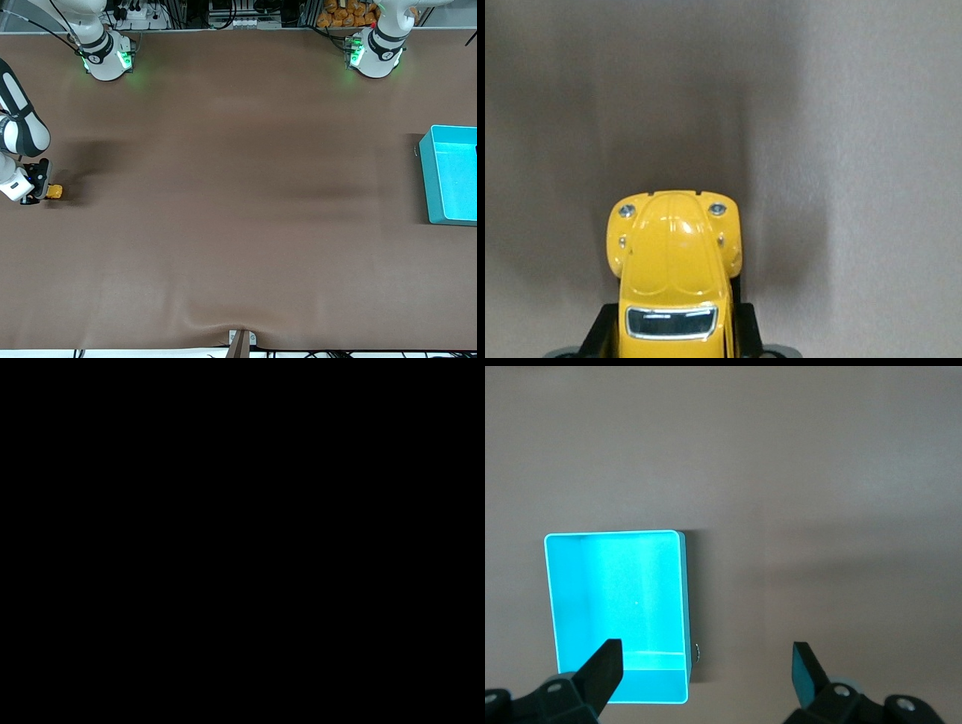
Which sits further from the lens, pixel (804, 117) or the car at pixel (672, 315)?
pixel (804, 117)
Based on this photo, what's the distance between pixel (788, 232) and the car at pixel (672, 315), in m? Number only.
0.056
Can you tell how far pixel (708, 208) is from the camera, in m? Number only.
0.135
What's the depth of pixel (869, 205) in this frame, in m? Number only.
0.153
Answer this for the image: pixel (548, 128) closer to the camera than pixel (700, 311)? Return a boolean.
false
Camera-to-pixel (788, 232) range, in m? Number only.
0.156
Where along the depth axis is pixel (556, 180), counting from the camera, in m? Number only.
0.152
